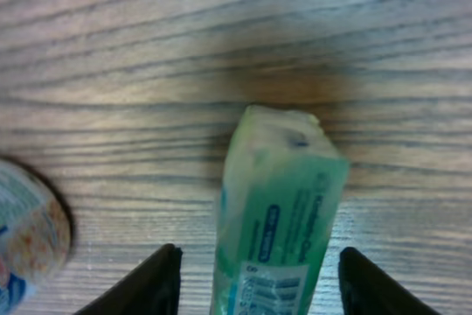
From the hand camera's perspective, the teal wrapper seen at <286, 165> is offset from the gripper centerline by 0.04 m up.
